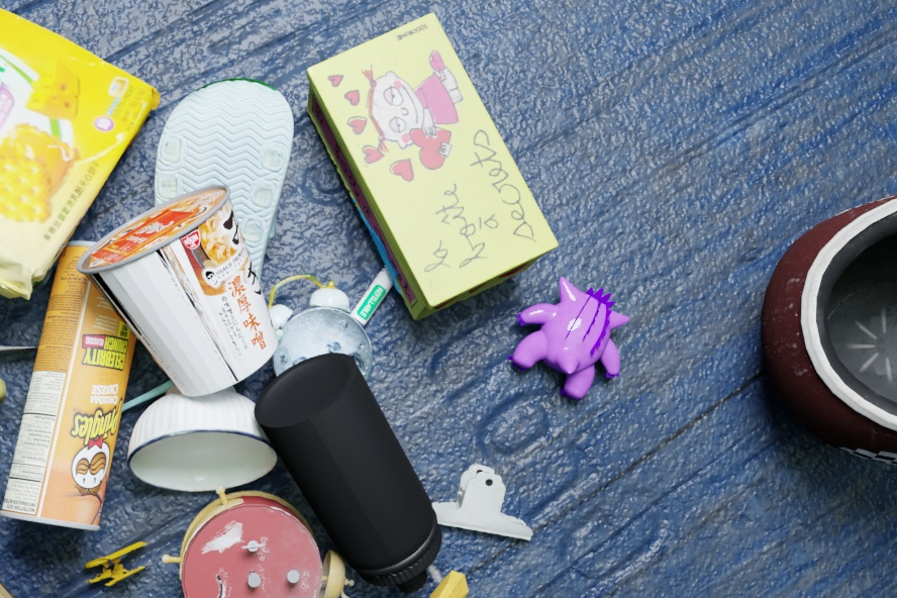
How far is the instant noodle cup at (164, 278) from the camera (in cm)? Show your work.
Edges: (147, 211), (220, 391)
Physical size across the line of sight ~ 14.5 cm
Apparent size = sqrt((220 - 147)**2 + (391 - 211)**2) = 194 px
Focal length ~ 930 px
Distance = focal length * physical size / apparent size = 930 * 14.5 / 194 = 69.5 cm
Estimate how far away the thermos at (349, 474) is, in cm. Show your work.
Edges: (289, 367), (421, 586)
Physical size across the line of sight ~ 20.2 cm
Apparent size = sqrt((421 - 289)**2 + (586 - 367)**2) = 256 px
Distance = focal length * physical size / apparent size = 930 * 20.2 / 256 = 73.4 cm
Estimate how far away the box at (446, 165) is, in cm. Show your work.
Edges: (361, 43), (489, 288)
Physical size across the line of sight ~ 22.9 cm
Apparent size = sqrt((489 - 361)**2 + (288 - 43)**2) = 276 px
Distance = focal length * physical size / apparent size = 930 * 22.9 / 276 = 77.2 cm
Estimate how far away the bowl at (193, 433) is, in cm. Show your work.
Edges: (127, 456), (277, 457)
Physical size across the line of sight ~ 12.0 cm
Apparent size = sqrt((277 - 127)**2 + (457 - 456)**2) = 150 px
Distance = focal length * physical size / apparent size = 930 * 12.0 / 150 = 74.4 cm
